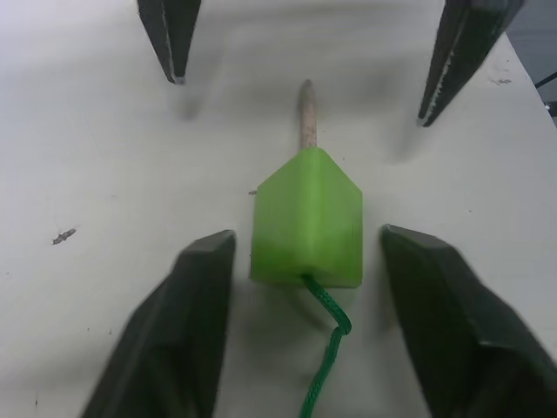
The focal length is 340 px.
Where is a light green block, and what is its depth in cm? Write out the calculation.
Location: (308, 204)
Edges: (306, 272), (310, 148)
Apparent size = √((310 - 306)² + (272 - 148)²) = 124 px
Real size ≈ 2.9 cm
Depth = focal length × real size / apparent size = 340 × 2.9 / 124 = 8.0 cm
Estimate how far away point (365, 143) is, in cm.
11.1
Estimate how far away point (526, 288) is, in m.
0.09
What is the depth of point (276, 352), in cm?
8.8
